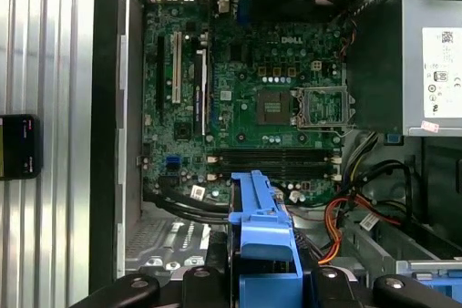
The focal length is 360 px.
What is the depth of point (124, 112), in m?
0.291
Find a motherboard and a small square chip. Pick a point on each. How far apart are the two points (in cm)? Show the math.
Motherboard: pixel (244, 95), depth ≈ 44.4 cm
Small square chip: pixel (272, 104), depth ≈ 44.4 cm
Offset across the image ≈ 3.6 cm
Depth offset = 44.4 − 44.4 = 0.0 cm
Total distance = √(offset across the image² + depth offset²) = √(3.6² + 0.0²) = 3.6 cm
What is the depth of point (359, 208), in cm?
44.1
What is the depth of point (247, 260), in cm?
12.3
